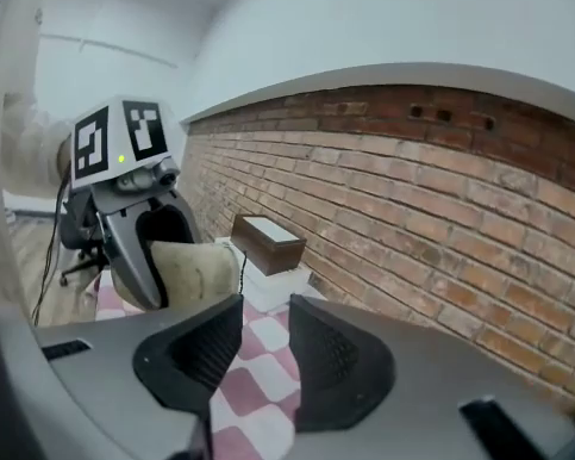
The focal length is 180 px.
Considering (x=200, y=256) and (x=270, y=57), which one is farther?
(x=270, y=57)

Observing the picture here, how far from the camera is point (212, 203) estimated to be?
1203 millimetres

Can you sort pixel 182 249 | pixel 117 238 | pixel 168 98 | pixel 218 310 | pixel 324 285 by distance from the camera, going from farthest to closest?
pixel 168 98
pixel 324 285
pixel 182 249
pixel 117 238
pixel 218 310

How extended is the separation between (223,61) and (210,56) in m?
0.509

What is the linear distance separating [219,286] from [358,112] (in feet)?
2.028

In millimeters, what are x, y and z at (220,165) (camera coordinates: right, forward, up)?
(-455, 1126, 443)

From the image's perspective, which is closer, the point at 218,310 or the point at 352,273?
the point at 218,310

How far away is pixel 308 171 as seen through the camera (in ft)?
2.091

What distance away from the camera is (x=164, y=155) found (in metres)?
0.146

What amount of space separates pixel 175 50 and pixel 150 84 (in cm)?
51.8

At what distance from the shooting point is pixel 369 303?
1.619ft

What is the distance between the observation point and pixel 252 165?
87.3cm

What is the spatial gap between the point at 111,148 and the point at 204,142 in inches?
63.68

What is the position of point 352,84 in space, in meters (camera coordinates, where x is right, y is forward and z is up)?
(0.212, 0.434, 0.435)

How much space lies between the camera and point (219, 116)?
1.197m

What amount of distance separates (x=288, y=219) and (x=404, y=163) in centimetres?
44.1

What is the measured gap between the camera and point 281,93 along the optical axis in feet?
2.045

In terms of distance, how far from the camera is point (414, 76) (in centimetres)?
30.2

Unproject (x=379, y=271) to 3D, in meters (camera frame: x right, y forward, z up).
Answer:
(0.254, 0.478, -0.117)

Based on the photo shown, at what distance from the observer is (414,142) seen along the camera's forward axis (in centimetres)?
39.6

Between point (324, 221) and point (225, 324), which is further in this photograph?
point (324, 221)

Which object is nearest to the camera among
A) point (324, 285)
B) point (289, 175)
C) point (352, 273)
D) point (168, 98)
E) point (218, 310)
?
point (218, 310)

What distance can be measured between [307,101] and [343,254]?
0.600 meters
